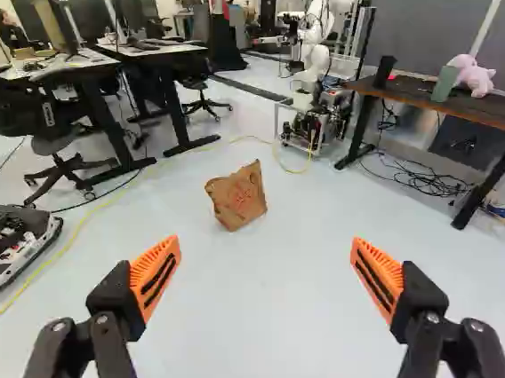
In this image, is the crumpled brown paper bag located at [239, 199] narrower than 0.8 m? yep
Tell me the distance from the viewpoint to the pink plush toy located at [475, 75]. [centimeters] 119.7 cm
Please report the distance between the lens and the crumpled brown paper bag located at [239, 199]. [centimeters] 125.6 cm
